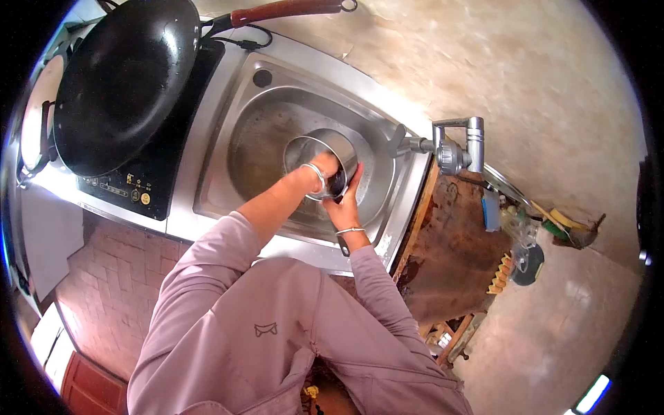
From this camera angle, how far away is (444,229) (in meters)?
0.69

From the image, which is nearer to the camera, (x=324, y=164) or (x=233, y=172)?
(x=324, y=164)

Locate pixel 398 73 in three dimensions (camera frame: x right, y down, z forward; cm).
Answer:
(15.5, -30.8, 38.9)

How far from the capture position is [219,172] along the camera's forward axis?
0.37 metres

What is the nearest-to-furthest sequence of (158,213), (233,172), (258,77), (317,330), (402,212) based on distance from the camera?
(317,330)
(158,213)
(258,77)
(233,172)
(402,212)

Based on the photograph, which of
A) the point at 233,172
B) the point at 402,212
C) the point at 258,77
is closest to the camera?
the point at 258,77

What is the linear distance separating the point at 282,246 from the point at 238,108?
1.071 ft

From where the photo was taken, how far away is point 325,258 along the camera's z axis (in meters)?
0.51

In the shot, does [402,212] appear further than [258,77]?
Yes

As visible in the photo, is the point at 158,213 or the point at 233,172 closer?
the point at 158,213

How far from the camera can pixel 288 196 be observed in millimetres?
319

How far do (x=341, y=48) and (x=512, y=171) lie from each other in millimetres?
715

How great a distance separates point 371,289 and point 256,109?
485 millimetres

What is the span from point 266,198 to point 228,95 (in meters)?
0.24

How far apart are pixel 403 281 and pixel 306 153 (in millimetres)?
516

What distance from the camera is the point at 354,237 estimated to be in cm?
38.5

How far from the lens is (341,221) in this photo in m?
0.40

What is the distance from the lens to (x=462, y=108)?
0.39 metres

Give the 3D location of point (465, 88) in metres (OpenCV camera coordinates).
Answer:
(0.279, -0.249, 0.315)

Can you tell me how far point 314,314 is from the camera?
283 mm

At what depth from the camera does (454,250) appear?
2.491ft

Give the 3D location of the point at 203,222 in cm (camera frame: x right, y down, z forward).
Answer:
(-26.1, 2.4, 38.5)

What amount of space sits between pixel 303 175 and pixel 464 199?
0.67 meters
